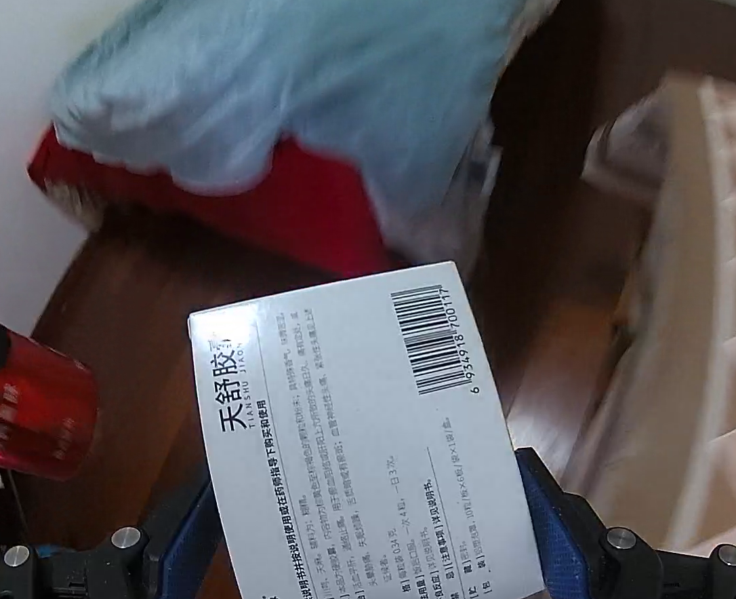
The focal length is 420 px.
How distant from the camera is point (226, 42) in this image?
392mm

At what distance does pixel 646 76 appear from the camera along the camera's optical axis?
0.919 meters

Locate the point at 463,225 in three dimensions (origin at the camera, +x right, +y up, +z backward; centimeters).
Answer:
(11.2, 8.8, -48.0)

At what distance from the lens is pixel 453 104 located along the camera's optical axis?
319mm

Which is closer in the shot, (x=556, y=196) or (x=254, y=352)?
(x=254, y=352)

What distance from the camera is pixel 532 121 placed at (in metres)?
0.934

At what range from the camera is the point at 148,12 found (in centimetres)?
114.7

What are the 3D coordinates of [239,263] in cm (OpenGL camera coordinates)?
(-32.0, 9.3, -101.3)

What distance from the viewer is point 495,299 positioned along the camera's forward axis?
718 mm

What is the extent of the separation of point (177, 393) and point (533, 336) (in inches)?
29.95

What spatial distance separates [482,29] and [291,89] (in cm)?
18.0

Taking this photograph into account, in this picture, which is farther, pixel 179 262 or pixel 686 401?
pixel 179 262

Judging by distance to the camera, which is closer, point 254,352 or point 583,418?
point 254,352

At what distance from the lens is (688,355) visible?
0.555 feet

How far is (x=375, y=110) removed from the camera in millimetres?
325

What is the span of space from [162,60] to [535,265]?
0.707 metres

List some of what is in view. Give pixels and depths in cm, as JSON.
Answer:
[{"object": "medicine box", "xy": [362, 458], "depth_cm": 8.3}]

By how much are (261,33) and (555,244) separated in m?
0.614
